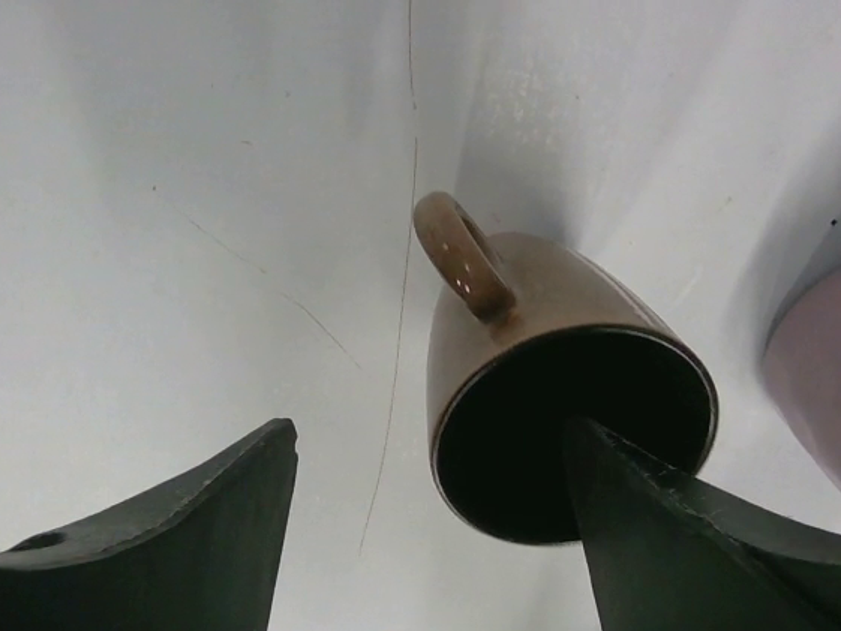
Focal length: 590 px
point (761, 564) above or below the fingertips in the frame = Below.
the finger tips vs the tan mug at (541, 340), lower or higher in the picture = Lower.
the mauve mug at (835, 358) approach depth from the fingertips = 40mm.
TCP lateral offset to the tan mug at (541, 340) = Right: 23mm.
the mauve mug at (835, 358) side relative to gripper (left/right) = Right.
